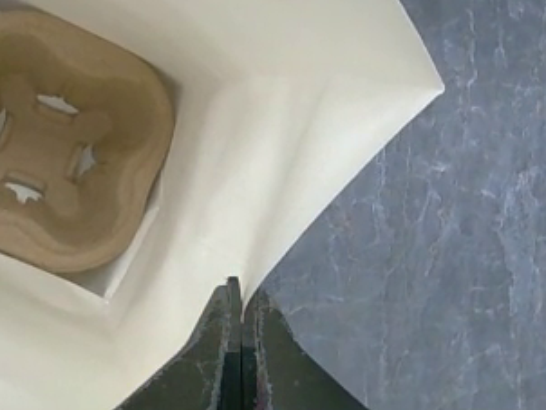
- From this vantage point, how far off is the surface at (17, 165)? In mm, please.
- 314 millimetres
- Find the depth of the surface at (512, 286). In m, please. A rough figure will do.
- 0.48 metres
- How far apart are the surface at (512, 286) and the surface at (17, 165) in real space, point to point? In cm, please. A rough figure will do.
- 33 centimetres
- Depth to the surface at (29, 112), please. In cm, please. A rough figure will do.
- 32 centimetres
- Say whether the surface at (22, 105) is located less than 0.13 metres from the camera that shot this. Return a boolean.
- false
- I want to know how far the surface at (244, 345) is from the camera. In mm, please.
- 112 millimetres
